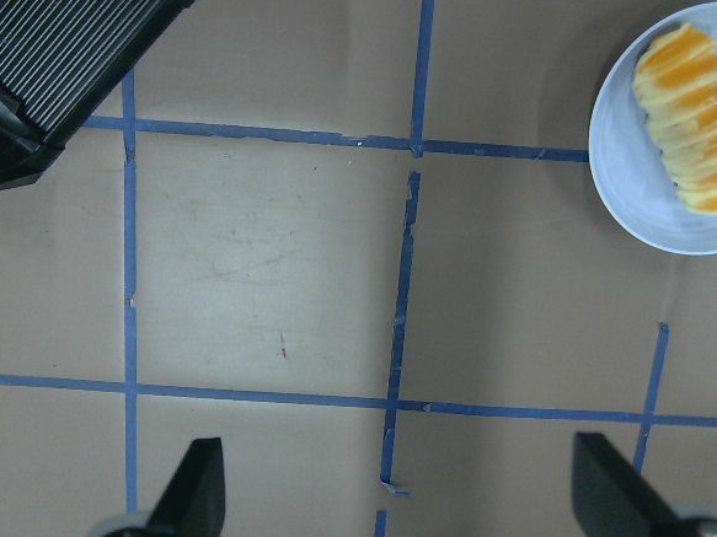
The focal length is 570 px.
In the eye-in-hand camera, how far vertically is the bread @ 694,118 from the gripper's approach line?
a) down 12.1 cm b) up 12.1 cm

b

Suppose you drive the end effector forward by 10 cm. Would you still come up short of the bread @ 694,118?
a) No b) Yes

b

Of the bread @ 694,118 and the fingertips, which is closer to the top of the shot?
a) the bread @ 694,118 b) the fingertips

a

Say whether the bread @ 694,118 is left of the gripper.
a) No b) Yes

a

